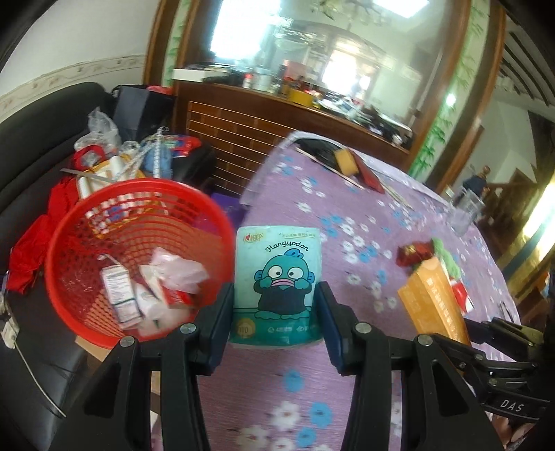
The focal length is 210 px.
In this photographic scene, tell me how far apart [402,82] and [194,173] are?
1076mm

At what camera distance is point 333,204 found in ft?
1.252

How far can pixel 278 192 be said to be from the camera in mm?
350

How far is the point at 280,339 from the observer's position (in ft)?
0.323

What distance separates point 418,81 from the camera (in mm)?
674

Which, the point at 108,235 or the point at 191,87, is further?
the point at 191,87

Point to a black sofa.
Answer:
[31,146]

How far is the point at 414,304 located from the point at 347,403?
0.361 ft

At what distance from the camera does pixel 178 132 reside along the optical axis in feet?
3.242

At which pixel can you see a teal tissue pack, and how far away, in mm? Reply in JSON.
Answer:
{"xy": [276, 278], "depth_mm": 112}

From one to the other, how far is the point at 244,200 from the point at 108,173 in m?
0.516

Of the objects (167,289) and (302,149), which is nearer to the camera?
(167,289)

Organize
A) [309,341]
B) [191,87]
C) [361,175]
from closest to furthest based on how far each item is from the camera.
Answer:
[309,341] → [361,175] → [191,87]

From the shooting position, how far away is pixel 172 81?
800 millimetres

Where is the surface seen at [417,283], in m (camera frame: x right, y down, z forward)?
(0.109, 0.040, 0.135)

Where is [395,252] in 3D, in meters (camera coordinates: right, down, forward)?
(0.210, 0.035, 0.331)

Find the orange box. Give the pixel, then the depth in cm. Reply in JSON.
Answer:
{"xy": [434, 298], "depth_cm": 12.4}

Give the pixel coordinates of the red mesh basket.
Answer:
(62, 243)

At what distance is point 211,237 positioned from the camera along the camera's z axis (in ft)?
0.768

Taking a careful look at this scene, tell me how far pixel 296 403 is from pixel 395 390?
118 millimetres

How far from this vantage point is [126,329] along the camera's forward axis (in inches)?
8.20
